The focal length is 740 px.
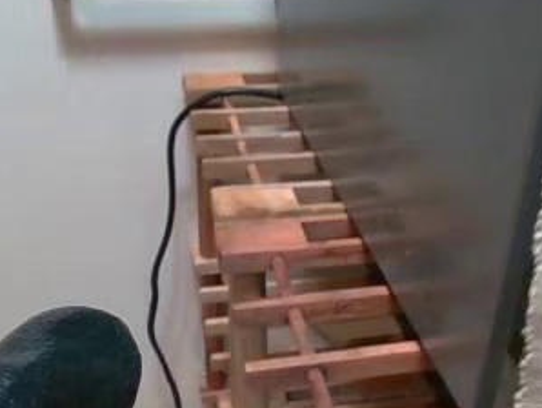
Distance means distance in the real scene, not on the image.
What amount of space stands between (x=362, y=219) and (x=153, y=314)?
16.41 inches

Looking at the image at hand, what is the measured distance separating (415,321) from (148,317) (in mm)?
488

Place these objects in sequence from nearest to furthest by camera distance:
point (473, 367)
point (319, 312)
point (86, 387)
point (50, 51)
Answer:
point (86, 387) → point (473, 367) → point (319, 312) → point (50, 51)

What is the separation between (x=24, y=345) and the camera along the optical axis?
0.268 ft

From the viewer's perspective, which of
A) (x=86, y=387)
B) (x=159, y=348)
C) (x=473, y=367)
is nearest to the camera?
(x=86, y=387)

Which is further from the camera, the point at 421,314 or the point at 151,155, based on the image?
the point at 151,155

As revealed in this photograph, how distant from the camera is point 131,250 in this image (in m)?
0.750

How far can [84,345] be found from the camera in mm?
87

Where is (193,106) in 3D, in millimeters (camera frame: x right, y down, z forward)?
(-65, -81, 640)

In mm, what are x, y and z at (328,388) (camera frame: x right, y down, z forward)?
(27, 87, 339)

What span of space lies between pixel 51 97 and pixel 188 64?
0.401ft

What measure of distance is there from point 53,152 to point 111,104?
2.81 inches

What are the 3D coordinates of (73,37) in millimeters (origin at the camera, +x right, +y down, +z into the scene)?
(-165, -138, 637)

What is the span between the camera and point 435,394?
13.83 inches

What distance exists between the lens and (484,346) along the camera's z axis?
0.284 m

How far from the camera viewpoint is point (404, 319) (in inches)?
15.18

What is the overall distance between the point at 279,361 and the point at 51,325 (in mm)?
277

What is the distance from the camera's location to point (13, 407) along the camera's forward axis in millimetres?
70

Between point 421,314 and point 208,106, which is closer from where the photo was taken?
point 421,314

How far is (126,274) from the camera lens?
2.501 ft

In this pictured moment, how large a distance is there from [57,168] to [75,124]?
0.157 ft

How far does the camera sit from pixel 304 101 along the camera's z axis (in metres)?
0.558

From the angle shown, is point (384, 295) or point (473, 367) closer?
point (473, 367)
